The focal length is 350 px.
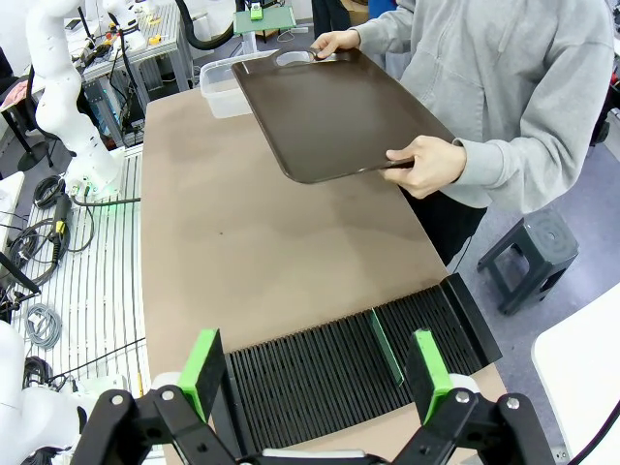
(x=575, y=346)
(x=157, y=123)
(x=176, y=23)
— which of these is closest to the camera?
(x=575, y=346)

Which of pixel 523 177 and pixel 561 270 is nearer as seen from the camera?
pixel 523 177

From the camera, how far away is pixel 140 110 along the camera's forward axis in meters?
2.053

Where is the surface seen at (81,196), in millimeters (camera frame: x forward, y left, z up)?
(925, 719, 139)

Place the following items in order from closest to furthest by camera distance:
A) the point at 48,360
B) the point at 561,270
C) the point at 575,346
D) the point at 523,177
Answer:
the point at 523,177 → the point at 575,346 → the point at 48,360 → the point at 561,270

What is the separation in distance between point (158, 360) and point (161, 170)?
0.492m

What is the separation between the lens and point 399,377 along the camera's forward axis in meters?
0.511

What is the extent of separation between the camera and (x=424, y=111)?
0.595m

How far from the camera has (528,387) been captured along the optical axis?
50.11 inches

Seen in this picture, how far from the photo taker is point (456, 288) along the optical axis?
0.586 meters

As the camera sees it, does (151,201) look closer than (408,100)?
No

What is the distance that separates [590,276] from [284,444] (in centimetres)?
199.7

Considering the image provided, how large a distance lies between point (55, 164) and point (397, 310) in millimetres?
2800

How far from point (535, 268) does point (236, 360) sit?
50.88 inches

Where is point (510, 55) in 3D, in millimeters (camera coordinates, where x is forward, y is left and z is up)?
(455, -337, 310)

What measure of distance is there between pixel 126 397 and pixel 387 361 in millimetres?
510

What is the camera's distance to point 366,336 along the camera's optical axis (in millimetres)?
568

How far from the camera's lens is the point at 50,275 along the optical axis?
2.698 ft

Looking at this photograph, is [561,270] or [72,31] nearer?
[561,270]

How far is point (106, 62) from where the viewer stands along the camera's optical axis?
5.030ft

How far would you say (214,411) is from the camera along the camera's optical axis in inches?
18.88

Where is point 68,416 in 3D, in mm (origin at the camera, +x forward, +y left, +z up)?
(451, 428, -312)

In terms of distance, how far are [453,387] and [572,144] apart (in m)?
0.541
